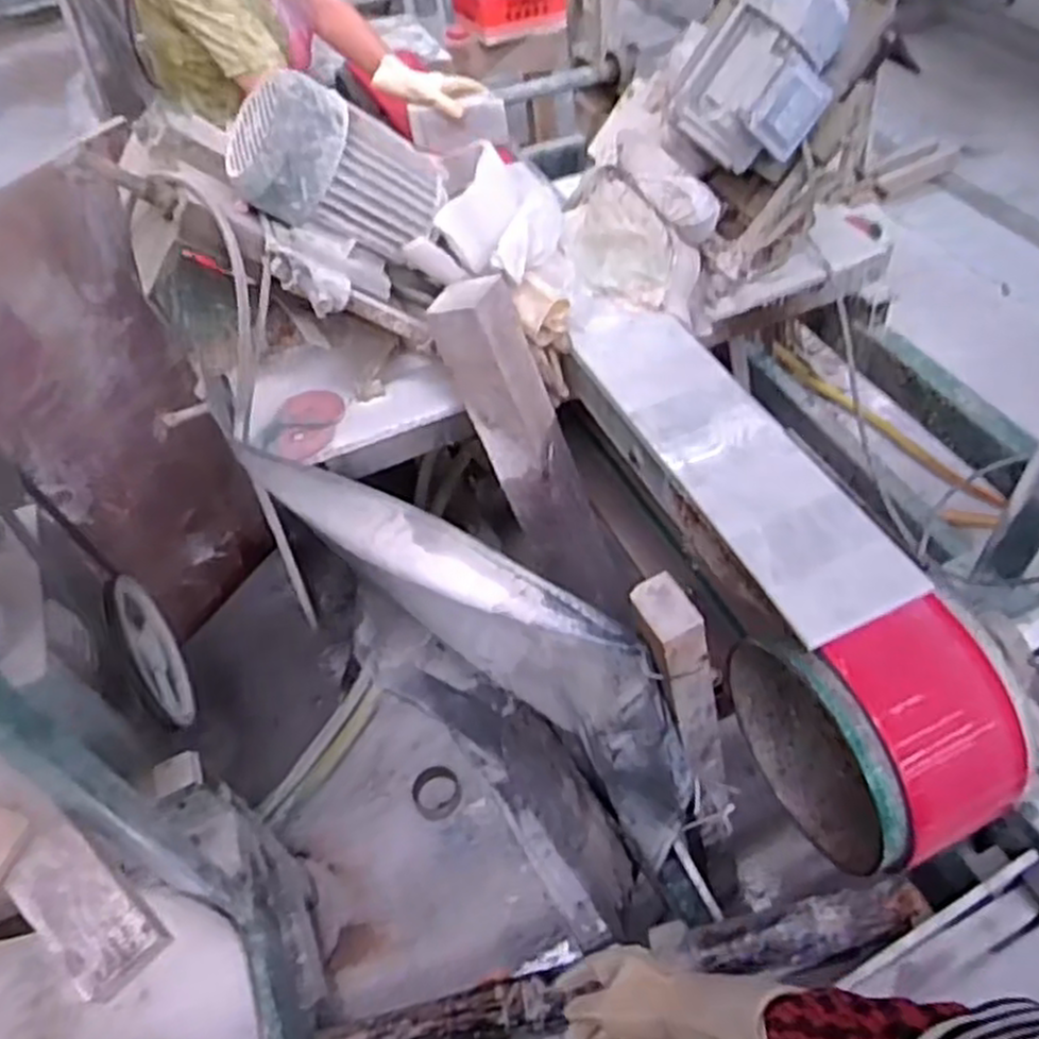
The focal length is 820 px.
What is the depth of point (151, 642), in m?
1.036
